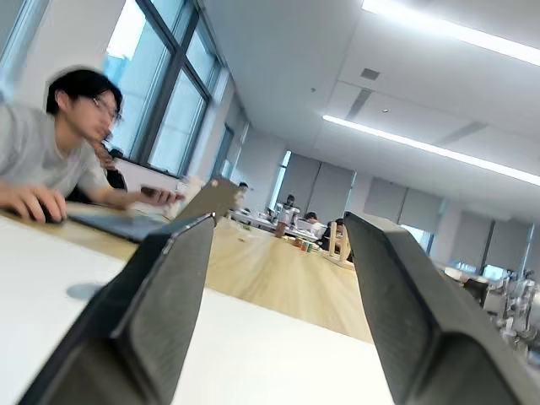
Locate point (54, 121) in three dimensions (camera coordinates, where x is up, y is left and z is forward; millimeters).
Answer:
(300, 709, 827)

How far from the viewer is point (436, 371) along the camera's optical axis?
5.7cm

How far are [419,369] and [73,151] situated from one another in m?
1.114

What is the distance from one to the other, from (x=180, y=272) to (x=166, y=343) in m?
0.019

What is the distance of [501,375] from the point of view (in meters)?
0.044

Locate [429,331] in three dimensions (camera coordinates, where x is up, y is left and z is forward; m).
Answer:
(-0.025, -0.034, 0.055)

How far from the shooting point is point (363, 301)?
8.8 centimetres

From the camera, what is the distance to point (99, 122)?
0.852 meters

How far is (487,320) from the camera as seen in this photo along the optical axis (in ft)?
0.180

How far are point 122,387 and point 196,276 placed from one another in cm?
3.5

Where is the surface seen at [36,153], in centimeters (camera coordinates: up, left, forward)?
(18.4, 72.9, 78.6)

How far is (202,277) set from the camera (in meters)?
0.092

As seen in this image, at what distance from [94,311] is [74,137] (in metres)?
1.045

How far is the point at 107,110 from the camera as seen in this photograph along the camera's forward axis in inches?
34.06

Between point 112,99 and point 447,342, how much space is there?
110.0 centimetres

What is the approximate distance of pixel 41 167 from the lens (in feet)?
2.652

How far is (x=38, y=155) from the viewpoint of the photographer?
791 mm
